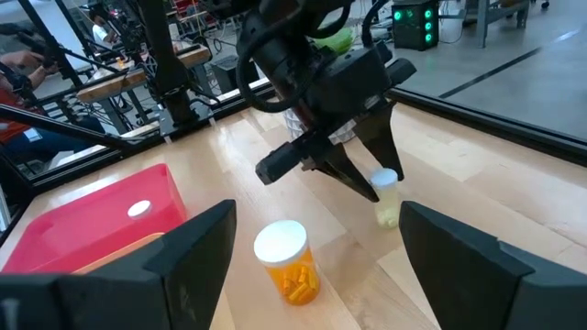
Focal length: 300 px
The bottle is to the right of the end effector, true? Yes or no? yes
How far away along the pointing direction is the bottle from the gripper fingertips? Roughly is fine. Still 17 centimeters.
